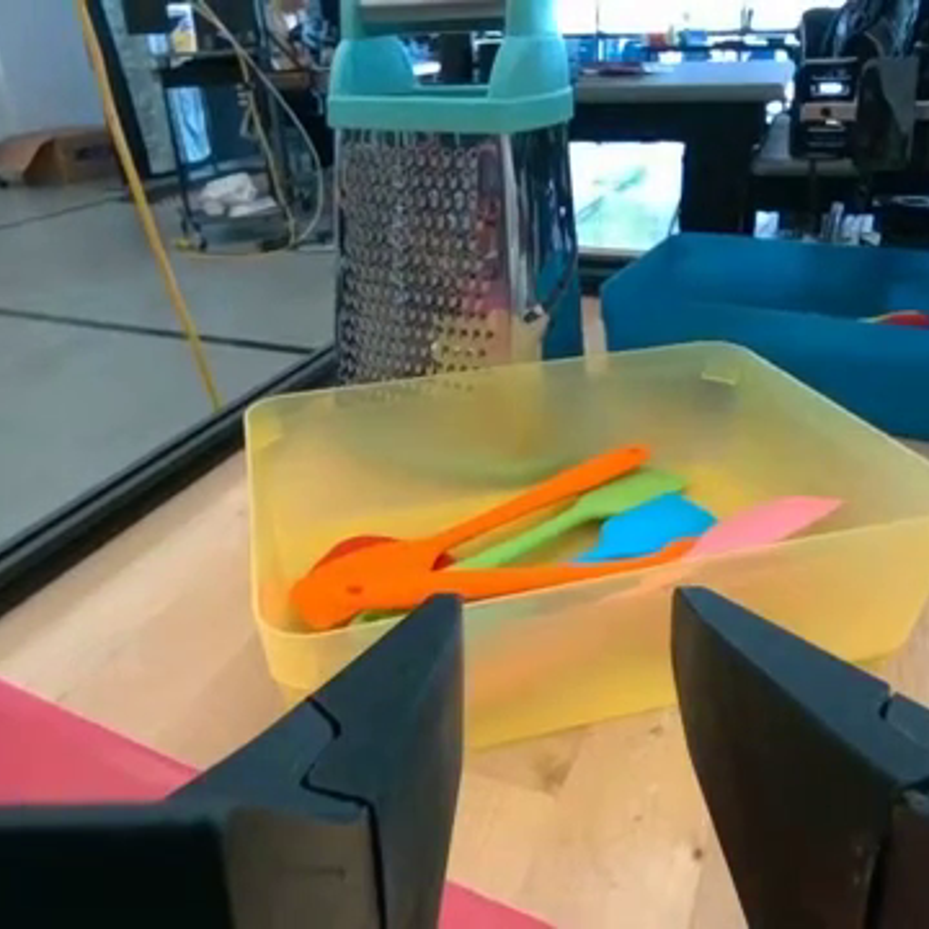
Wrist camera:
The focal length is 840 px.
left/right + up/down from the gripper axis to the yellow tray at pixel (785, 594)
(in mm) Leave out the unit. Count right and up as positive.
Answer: +92, -80
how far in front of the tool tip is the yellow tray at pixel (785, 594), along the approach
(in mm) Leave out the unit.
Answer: 156
